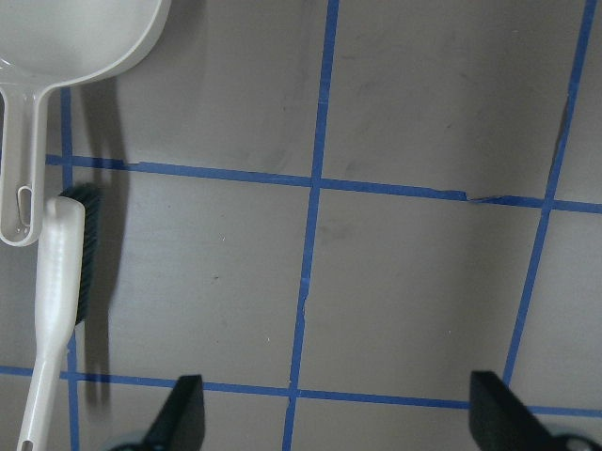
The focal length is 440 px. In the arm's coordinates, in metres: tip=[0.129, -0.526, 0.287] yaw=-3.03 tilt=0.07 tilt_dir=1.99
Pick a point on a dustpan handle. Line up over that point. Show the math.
Dustpan handle: pixel (25, 103)
Where the gripper would land: (310, 235)
Gap right in the image ≈ -0.227 m
Gap up in the image ≈ 0.127 m
Image right, in the arm's axes = (cos(yaw), sin(yaw)) = (cos(-3.03), sin(-3.03)) = (-0.994, -0.111)
Image up, in the arm's axes = (-sin(yaw), cos(yaw)) = (0.111, -0.994)
Move = gap right × image right + gap up × image up = -0.227 × (-0.994, -0.111) + 0.127 × (0.111, -0.994) = (0.240, -0.101) m
Target = tip + move = (0.129, -0.526) + (0.240, -0.101) = (0.369, -0.627) m
Distance to move = √(0.240² + (-0.101)²) = 0.260 m
Lined up already (within 0.02 m)? 0.260 ≥ 0.02, so no
